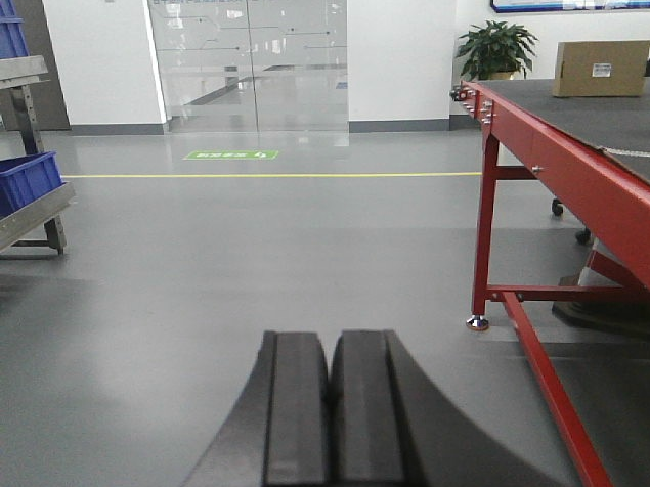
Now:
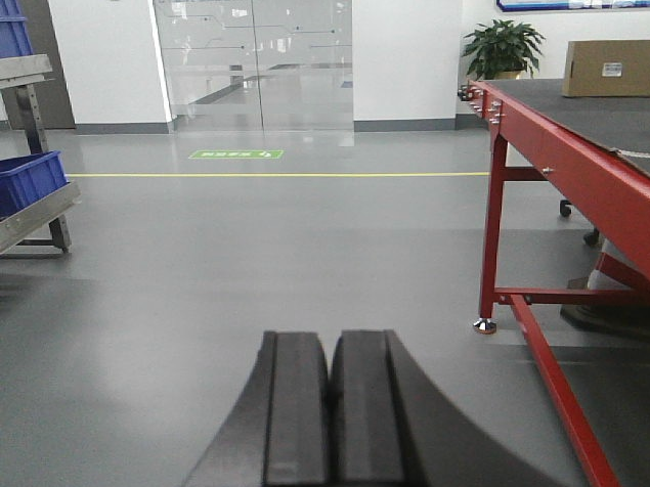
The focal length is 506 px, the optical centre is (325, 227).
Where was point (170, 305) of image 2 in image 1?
[166, 304]
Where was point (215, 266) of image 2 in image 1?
[211, 266]
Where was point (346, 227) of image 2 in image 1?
[341, 227]
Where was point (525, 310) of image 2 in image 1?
[517, 307]
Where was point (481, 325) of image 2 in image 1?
[474, 322]
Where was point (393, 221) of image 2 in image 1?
[388, 221]
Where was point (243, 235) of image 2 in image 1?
[238, 235]
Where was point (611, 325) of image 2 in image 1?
[602, 322]
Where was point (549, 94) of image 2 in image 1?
[540, 94]
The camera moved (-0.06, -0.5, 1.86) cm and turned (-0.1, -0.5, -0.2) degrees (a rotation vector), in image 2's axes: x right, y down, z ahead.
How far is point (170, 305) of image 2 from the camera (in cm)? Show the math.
Match in image 1: (166, 304)
Lens distortion: small
Without the rotation = (166, 304) rotated by (0.1, 0.5, 0.2) degrees = (171, 302)
Shift in y = 302 - 305 = -3 px, too small to triangulate
Estimated depth: about 198.5 cm
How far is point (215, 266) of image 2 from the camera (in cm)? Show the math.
Match in image 1: (211, 266)
Lens distortion: small
Without the rotation = (211, 266) rotated by (0.1, 0.5, 0.2) degrees = (216, 265)
Shift in x = 216 - 215 = 1 px, too small to triangulate
Estimated depth: about 228.8 cm
